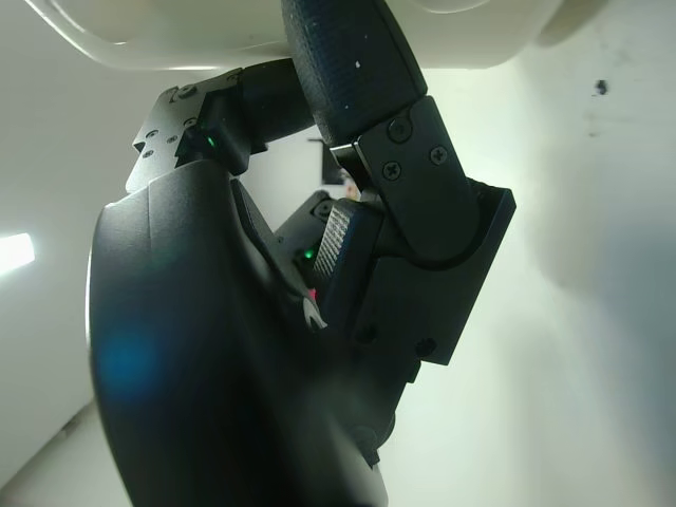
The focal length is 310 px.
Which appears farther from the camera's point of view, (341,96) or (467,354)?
(467,354)

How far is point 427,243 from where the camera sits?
0.073m

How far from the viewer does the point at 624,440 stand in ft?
0.254

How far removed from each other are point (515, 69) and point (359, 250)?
128 millimetres

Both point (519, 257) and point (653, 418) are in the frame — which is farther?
point (519, 257)

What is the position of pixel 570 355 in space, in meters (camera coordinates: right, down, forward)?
(0.077, 0.035, 0.099)

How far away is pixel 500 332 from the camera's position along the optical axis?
14.7 centimetres

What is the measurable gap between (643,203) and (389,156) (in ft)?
0.211

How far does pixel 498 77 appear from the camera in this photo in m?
0.157

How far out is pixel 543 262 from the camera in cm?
11.5

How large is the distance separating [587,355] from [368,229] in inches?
3.09

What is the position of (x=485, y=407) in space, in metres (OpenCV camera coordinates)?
(0.079, 0.082, 0.159)

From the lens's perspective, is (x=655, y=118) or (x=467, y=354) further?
(x=467, y=354)

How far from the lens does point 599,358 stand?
0.087 meters

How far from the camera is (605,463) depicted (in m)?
0.083

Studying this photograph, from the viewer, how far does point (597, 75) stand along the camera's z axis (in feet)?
0.295

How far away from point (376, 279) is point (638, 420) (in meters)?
0.073

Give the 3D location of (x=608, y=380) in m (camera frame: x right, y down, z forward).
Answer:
(0.076, 0.037, 0.084)

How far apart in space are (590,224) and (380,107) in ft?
0.244

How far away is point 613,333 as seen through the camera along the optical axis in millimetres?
83

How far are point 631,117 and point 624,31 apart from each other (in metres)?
0.024

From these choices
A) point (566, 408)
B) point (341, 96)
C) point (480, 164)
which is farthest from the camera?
point (480, 164)

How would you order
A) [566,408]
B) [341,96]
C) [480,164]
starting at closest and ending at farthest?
[341,96] < [566,408] < [480,164]
